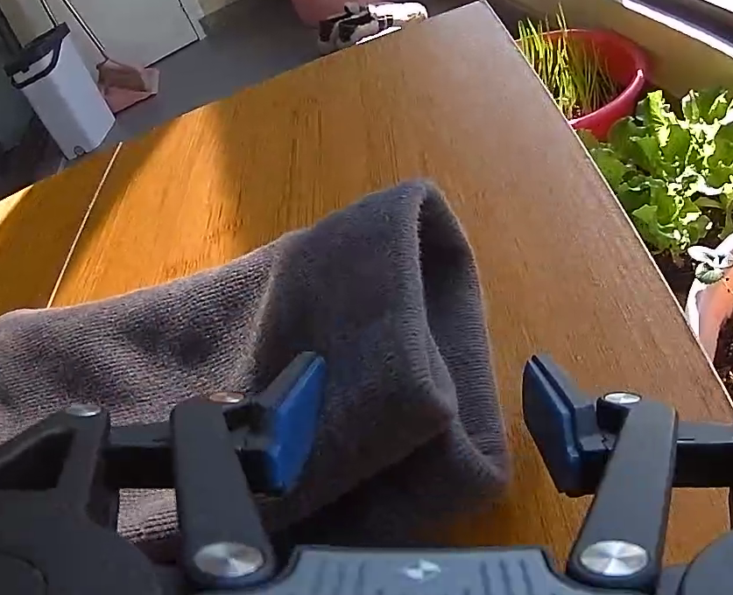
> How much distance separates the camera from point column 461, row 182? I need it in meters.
about 0.255 meters
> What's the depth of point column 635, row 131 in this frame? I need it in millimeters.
about 849 millimeters
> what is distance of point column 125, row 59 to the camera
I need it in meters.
about 2.329 meters
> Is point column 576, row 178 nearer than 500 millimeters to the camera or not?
yes
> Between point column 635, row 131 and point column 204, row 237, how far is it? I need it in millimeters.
about 739 millimeters
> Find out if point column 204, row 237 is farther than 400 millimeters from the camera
no
